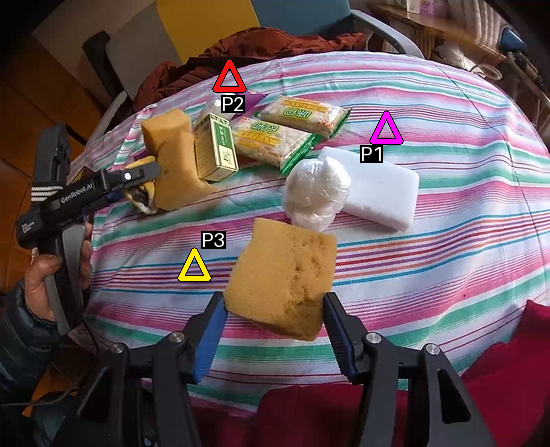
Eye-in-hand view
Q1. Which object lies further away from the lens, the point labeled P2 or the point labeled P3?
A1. the point labeled P2

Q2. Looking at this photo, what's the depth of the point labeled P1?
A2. 0.195 metres

